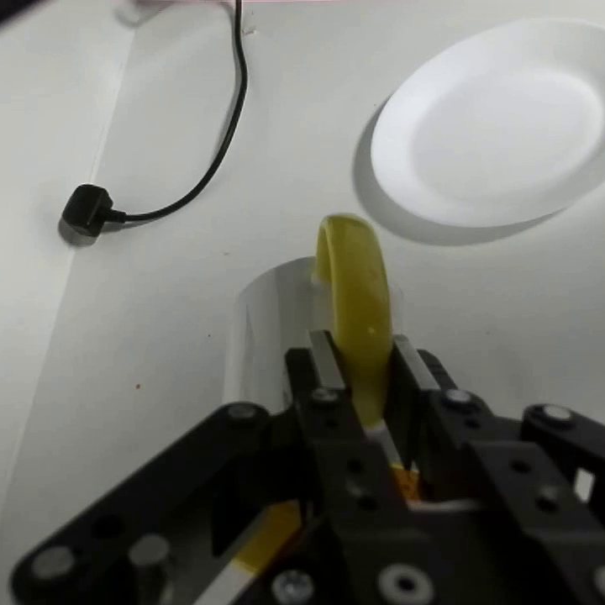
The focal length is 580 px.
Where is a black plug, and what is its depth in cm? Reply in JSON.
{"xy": [86, 213], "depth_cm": 58.3}
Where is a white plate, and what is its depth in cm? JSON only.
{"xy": [512, 124], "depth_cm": 43.1}
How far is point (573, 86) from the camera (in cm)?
42.0
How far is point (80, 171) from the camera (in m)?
0.659
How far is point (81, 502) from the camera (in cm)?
46.5
